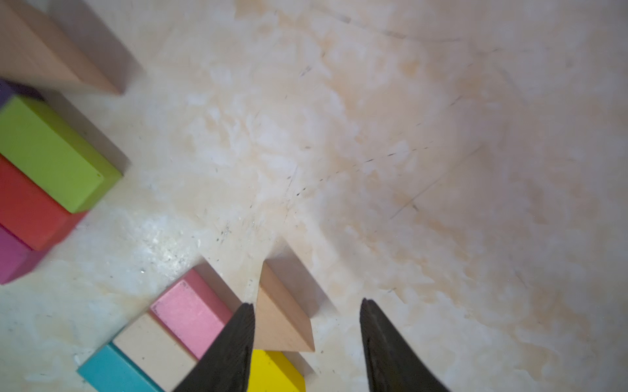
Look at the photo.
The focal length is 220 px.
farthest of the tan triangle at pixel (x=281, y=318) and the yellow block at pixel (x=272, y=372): The yellow block
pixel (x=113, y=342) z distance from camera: 14cm
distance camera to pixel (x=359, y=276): 17cm
